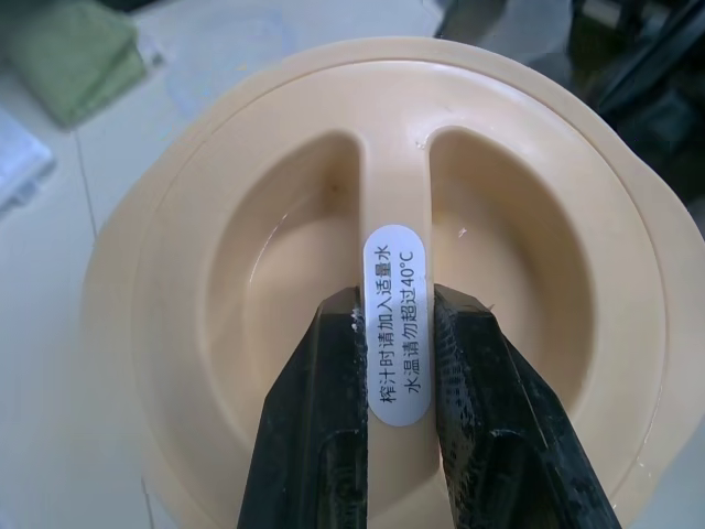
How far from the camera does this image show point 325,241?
0.120m

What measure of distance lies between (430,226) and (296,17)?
45.2 cm

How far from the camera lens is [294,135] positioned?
106 mm

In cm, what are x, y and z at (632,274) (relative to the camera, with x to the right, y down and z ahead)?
(6.7, 0.2, 10.2)

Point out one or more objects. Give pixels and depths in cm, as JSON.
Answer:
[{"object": "round peach lid", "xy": [220, 274], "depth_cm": 10.7}]

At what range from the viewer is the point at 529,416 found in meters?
0.061

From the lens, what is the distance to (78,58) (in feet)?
1.461

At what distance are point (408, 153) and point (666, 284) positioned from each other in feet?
0.224

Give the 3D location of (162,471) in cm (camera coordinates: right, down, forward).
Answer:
(-4.1, 4.5, 9.4)

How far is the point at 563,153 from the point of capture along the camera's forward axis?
0.110 m

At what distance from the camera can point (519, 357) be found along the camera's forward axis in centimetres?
7.1

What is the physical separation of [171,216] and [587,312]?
0.103 m

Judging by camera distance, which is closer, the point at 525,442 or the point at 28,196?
the point at 525,442

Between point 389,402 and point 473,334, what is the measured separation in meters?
0.023

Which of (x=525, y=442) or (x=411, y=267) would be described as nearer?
(x=525, y=442)

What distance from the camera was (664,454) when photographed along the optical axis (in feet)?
0.306

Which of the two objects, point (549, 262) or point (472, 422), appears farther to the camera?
point (549, 262)

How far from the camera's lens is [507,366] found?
0.069 metres
